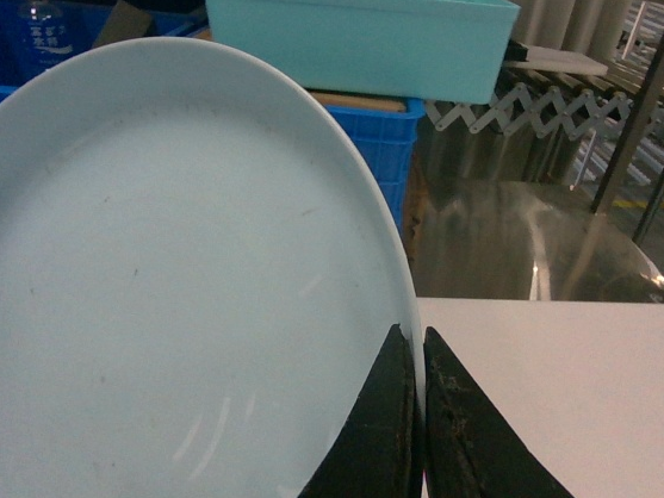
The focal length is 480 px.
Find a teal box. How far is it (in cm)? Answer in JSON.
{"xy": [340, 32], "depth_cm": 51.6}
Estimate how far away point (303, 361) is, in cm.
11.5
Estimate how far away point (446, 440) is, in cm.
7.4
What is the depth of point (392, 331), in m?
0.091
